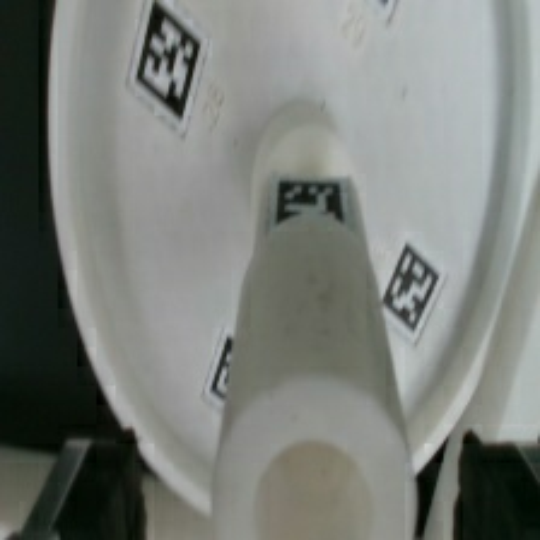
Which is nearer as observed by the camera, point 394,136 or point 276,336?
point 276,336

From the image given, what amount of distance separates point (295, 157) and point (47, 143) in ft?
0.35

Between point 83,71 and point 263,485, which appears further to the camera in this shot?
point 83,71

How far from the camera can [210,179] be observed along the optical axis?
0.548 ft

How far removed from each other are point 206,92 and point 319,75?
0.05 meters

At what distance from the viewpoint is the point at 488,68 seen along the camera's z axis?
163 millimetres

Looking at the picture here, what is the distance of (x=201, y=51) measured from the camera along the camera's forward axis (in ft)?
0.51

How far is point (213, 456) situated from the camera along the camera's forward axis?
19.7cm

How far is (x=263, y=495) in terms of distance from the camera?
3.20 inches

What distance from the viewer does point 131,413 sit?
177 millimetres

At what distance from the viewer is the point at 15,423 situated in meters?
0.19

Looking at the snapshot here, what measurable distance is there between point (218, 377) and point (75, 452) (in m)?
0.11

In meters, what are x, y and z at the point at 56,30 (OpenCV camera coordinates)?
(-0.085, -0.052, 0.149)

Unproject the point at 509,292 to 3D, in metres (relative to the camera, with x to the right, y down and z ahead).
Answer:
(0.107, 0.007, 0.174)

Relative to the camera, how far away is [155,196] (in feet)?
0.55

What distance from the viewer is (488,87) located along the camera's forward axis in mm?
165

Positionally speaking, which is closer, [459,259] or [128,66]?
[128,66]

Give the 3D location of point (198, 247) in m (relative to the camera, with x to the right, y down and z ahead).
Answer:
(-0.034, -0.005, 0.174)

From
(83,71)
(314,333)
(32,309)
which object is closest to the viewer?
(314,333)

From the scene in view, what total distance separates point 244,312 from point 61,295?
124mm

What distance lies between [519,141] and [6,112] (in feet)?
0.71

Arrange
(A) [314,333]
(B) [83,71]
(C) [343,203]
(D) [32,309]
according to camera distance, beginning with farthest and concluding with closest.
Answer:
(D) [32,309] → (B) [83,71] → (C) [343,203] → (A) [314,333]

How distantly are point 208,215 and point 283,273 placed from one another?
0.09 metres
